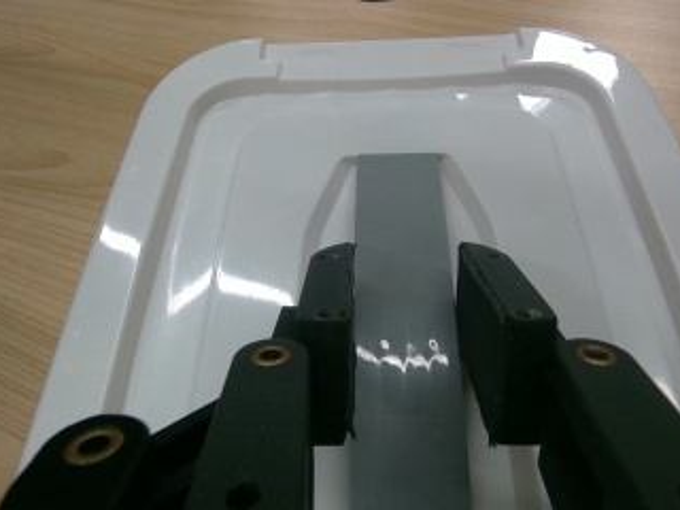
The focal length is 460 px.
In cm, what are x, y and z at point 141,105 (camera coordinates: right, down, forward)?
(-9.0, -6.8, 21.6)

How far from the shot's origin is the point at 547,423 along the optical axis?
0.072 meters

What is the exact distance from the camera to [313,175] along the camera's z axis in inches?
6.19

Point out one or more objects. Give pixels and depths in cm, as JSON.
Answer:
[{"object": "lid", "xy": [236, 181], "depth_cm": 15.5}]

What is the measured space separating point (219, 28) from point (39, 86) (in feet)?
0.305

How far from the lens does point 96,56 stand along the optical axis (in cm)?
24.3

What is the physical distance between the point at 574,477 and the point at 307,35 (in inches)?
8.69

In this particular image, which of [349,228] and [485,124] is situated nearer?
[349,228]

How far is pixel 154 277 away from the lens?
0.151 m

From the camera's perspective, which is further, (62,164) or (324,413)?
(62,164)

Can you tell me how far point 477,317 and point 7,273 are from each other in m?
0.170

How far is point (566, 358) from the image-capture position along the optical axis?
0.219 feet

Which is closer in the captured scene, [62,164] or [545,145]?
[545,145]

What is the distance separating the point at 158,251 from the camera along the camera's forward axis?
155mm

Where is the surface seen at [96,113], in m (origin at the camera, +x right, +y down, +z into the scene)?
(-0.110, -0.064, 0.217)

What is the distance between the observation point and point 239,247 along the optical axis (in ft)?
0.480

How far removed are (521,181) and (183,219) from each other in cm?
11.5

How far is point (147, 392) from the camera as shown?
13.1cm
